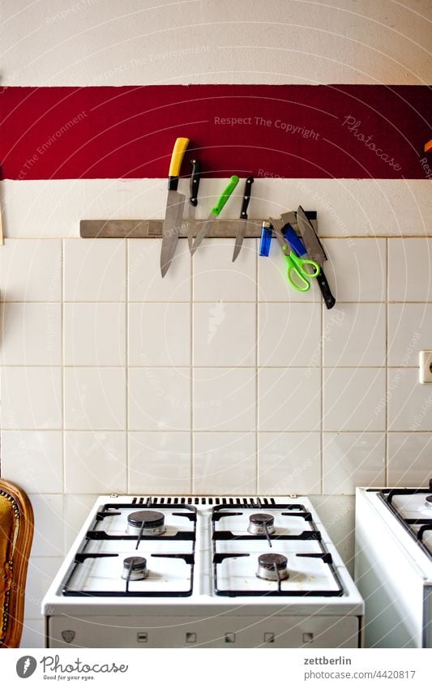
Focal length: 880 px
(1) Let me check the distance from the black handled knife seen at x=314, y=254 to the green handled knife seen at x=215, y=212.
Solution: 23 centimetres.
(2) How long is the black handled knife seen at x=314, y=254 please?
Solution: 23 centimetres.
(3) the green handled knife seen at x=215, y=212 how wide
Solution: 2 centimetres.
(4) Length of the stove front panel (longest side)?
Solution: 53 centimetres.
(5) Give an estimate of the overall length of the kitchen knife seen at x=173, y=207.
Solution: 30 centimetres.
